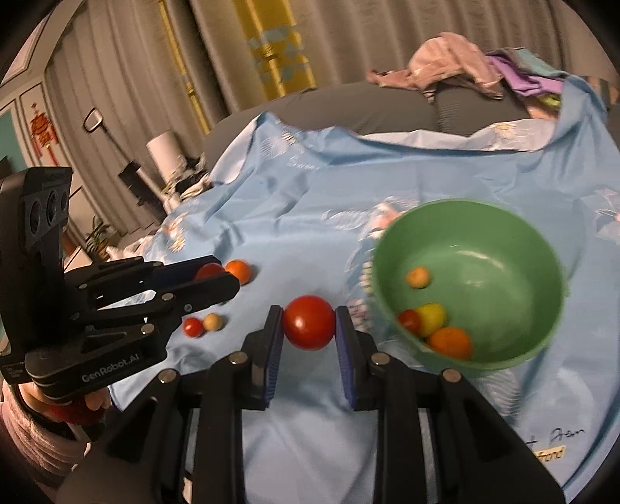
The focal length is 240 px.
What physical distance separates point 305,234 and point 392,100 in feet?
1.414

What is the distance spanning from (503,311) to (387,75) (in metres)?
0.657

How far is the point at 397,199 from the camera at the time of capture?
397 mm

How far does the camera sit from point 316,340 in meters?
0.107

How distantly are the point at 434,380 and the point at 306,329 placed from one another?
0.201 feet

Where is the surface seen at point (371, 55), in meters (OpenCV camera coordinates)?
(0.249, -0.819, 0.702)

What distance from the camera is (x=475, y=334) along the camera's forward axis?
0.195 meters

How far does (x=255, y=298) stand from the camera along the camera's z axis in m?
0.331

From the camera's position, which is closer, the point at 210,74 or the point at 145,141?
the point at 210,74

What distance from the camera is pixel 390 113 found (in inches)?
19.67

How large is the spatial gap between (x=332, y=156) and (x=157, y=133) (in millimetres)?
1264

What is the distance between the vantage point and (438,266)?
27.1 cm

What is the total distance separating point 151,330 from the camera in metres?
0.084

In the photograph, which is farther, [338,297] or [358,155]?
[358,155]

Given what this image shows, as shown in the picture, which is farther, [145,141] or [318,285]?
[145,141]

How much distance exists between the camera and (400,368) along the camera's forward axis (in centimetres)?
7.1

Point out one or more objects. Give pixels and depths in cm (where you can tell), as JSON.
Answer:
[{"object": "green bowl", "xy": [504, 225], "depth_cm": 21.2}, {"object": "small red fruit", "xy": [193, 327], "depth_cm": 29.1}, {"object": "small tan fruit", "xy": [212, 322], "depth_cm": 29.4}, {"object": "orange", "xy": [238, 271]}, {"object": "bright red tomato", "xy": [309, 328], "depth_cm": 10.7}, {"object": "flowered blue cloth", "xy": [310, 202], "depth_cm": 46.0}]

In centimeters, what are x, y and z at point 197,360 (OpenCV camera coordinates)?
(-15.2, 14.3, 26.8)
